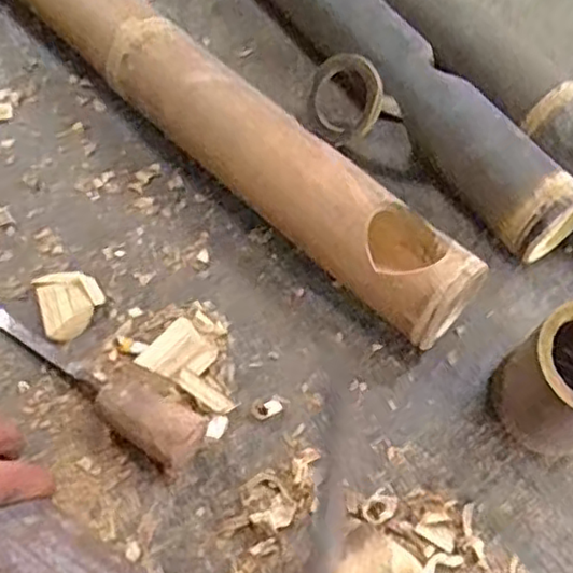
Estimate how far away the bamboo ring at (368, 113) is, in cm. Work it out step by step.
Edge pixels: (342, 52), (342, 145)
Real span ≈ 8.9 cm
Span in pixels = 145 − 52 = 93 px
Focal length ≈ 730 px
Distance = focal length × real span / span in pixels = 730 × 8.9 / 93 = 69.9 cm
